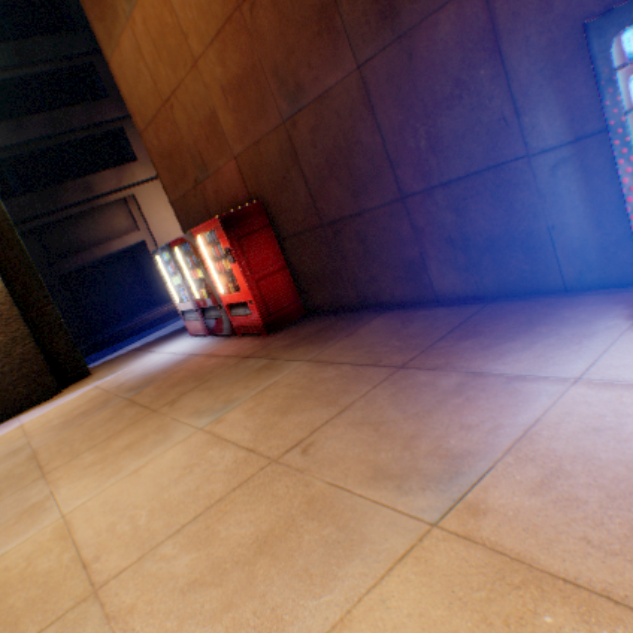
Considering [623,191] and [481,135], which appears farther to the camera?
[481,135]

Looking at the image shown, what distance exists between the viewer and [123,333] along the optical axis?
19979 mm

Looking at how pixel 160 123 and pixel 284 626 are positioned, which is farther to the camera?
pixel 160 123

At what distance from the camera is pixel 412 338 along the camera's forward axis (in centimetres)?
514

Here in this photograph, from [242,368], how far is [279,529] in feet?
12.3

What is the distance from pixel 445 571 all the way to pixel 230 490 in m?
1.77

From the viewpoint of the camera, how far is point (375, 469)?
121 inches

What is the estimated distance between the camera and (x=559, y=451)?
8.78 ft

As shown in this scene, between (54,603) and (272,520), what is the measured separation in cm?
152

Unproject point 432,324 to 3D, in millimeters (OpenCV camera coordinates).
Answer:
(1212, 99, 5318)

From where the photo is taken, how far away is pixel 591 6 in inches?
149

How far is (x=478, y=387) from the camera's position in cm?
364

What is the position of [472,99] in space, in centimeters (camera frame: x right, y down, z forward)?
(140, -199, 466)

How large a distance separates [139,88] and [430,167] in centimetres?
662

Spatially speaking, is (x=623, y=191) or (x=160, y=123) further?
(x=160, y=123)

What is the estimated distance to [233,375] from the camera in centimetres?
626

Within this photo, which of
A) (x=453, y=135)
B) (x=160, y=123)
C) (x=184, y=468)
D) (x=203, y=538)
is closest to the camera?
(x=203, y=538)

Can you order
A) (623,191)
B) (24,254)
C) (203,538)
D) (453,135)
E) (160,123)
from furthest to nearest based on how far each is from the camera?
(24,254), (160,123), (453,135), (623,191), (203,538)

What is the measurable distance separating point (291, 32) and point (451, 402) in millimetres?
4778

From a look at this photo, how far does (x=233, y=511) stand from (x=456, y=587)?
161cm

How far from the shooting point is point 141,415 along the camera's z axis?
6.07 metres

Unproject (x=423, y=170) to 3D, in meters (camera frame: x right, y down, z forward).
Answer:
(1.11, -1.55, 5.36)

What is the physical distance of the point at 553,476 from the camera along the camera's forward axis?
2508mm
